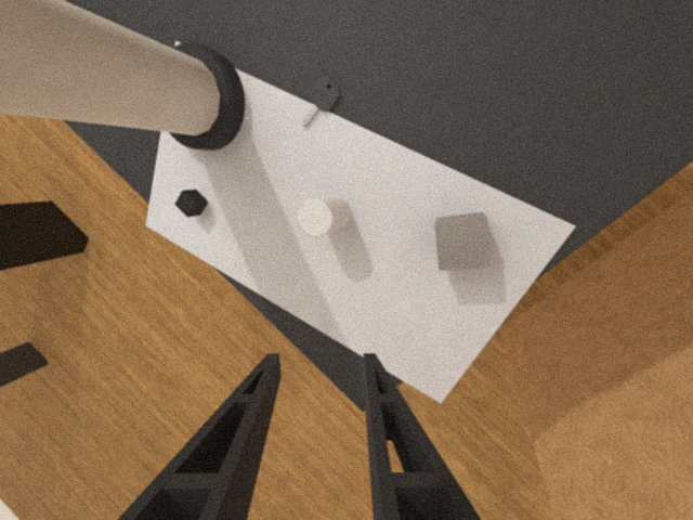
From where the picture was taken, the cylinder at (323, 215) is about 9.5 inches away.
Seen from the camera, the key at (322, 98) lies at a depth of 10.3 inches.
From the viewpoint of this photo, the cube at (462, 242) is 8.8 inches away.
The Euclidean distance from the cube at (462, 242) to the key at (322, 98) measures 6.6 inches.
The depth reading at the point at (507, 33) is 8.4 inches.
